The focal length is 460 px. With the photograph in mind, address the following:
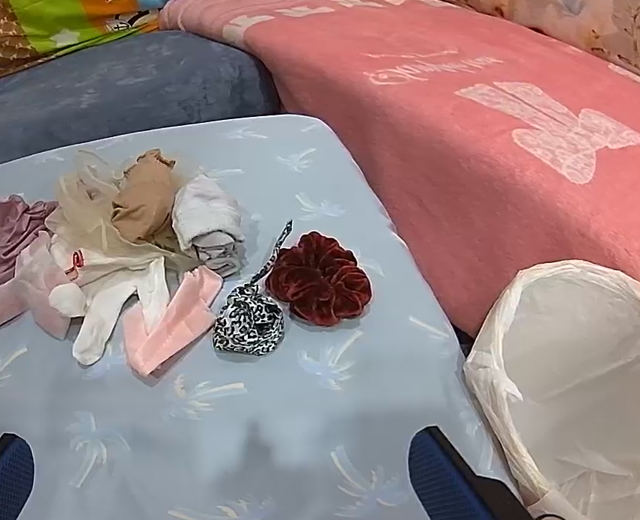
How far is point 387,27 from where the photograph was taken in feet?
2.58

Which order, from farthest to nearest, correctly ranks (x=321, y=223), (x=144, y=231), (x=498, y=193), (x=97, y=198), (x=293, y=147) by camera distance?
(x=293, y=147) > (x=498, y=193) > (x=321, y=223) > (x=97, y=198) > (x=144, y=231)

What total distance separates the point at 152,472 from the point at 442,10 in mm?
1082

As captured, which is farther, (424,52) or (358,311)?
(424,52)

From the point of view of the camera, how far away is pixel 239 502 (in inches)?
9.10

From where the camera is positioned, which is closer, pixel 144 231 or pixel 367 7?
pixel 144 231

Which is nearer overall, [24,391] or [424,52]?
[24,391]

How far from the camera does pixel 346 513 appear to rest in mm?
231

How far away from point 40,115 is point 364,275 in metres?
0.62

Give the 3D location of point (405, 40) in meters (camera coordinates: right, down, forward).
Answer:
(0.165, -0.383, 0.739)

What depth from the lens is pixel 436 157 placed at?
52.8 cm

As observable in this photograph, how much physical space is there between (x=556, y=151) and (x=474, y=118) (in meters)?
0.10

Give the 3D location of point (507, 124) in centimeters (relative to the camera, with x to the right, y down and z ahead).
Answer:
(22.6, -15.9, 49.6)

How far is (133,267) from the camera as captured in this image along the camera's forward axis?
327 millimetres

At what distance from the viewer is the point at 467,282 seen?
0.54 meters

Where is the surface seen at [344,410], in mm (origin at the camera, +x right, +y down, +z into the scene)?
(18, 94, 281)

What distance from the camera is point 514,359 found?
0.43 m

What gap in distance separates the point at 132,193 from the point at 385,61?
45.5 cm

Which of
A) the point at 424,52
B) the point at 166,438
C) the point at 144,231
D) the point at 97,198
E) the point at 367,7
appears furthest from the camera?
the point at 367,7

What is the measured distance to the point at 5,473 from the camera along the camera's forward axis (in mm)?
78

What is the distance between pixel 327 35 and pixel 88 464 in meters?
0.71

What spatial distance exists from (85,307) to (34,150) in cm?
44.3

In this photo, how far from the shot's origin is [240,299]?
305 mm
